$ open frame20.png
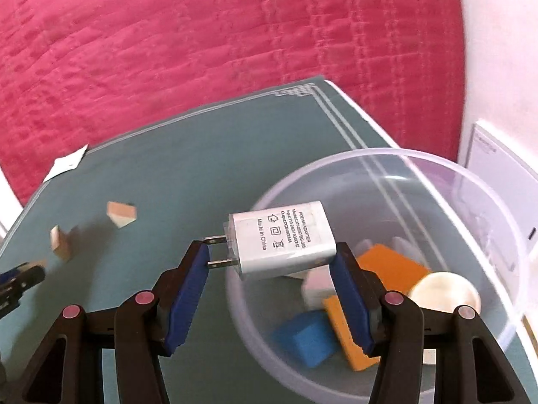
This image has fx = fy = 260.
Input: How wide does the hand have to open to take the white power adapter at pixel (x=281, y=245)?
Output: approx. 3.1 cm
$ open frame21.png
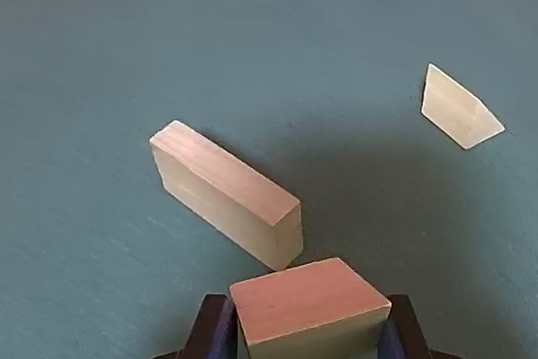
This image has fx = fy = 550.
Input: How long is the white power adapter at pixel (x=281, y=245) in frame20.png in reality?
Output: approx. 4.5 cm
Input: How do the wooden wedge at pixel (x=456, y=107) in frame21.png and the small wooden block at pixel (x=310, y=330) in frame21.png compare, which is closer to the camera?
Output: the small wooden block
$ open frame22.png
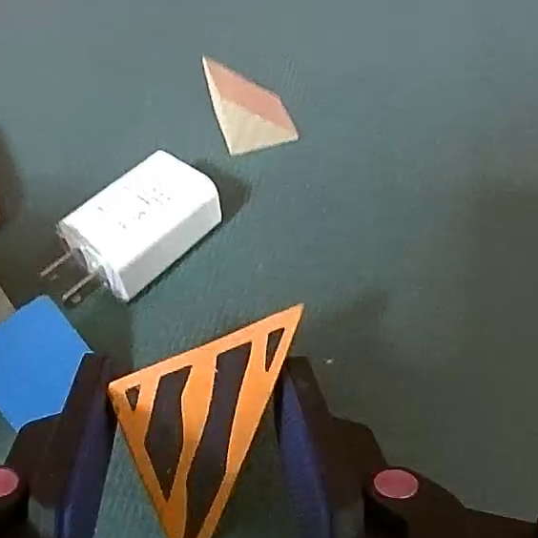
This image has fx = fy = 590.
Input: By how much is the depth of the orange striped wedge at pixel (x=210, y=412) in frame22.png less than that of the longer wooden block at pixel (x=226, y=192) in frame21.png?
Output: 6.1 cm
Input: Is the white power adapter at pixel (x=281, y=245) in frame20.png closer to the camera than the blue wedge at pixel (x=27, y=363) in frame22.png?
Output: yes
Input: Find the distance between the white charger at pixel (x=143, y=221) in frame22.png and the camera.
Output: approx. 17.5 cm
